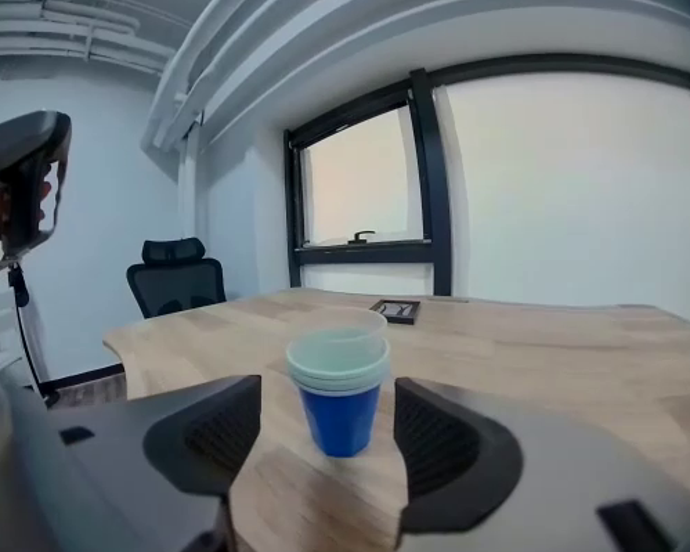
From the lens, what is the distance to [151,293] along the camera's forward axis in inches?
29.81

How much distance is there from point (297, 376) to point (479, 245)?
0.969 m

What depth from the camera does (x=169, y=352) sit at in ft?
0.940

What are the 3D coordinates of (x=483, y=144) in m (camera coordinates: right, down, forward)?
(0.627, -0.578, 0.755)

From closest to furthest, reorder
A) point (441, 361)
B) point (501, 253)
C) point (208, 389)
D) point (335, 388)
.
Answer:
point (208, 389) < point (335, 388) < point (441, 361) < point (501, 253)

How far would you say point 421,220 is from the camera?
3.139 feet

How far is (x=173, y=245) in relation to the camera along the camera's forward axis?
94.5cm

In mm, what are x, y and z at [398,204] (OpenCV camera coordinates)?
(273, -359, 1005)

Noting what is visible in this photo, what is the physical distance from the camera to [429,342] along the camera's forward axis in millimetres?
332

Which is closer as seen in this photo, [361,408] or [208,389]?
[208,389]

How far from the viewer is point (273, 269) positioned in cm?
122.3

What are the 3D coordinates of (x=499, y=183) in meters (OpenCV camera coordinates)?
(0.670, -0.391, 0.750)

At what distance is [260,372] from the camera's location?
252 millimetres

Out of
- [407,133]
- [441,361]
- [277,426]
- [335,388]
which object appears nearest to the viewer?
[335,388]

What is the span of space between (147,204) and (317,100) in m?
1.614

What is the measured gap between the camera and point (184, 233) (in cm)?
126.5

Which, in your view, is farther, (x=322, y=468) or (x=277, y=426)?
(x=277, y=426)

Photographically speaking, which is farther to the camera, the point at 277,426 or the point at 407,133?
the point at 407,133

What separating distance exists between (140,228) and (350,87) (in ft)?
6.172

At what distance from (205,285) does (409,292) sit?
3.586ft

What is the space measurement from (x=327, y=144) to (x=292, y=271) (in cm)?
85.0

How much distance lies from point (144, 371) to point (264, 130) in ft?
4.628

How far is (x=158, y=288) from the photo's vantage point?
31.22 inches
